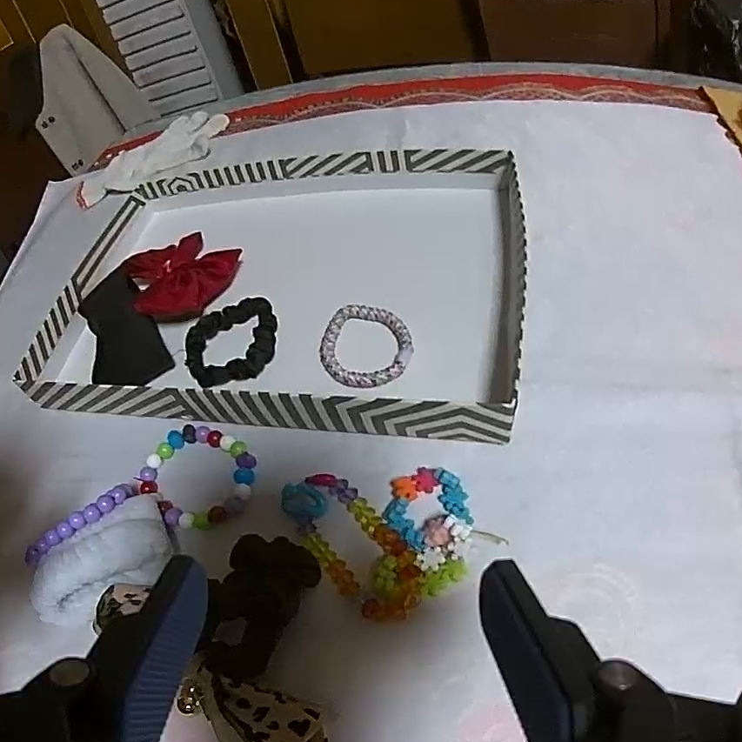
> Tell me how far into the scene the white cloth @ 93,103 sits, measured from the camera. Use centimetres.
roughly 83.5 cm
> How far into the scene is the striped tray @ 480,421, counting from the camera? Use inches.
roughly 9.6 in
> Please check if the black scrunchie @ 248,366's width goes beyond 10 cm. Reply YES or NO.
NO
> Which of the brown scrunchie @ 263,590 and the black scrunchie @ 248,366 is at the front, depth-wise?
the brown scrunchie
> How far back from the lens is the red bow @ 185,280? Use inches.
roughly 13.7 in
